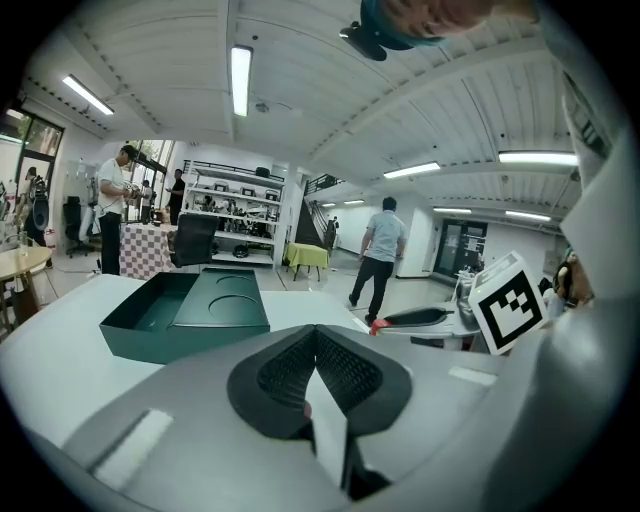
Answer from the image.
Prompt: How far off is the point at (340, 135) from whoever took this picture (m)?
Response: The camera depth at the point at (340, 135) is 2.26 m.

Prompt: what is distance of the point at (404, 168) to the camera
Use m.
Response: Relative to the camera, the point at (404, 168) sits at a depth of 2.41 m.

Prompt: Let me check the distance from the point at (364, 185) to the green box @ (191, 316). Use m.
Response: The green box @ (191, 316) lies at a distance from the point at (364, 185) of about 4.96 m.

Prompt: Where along the depth axis is the point at (287, 151), counting from the camera (m)?
Response: In camera coordinates, the point at (287, 151) has a depth of 3.27 m.

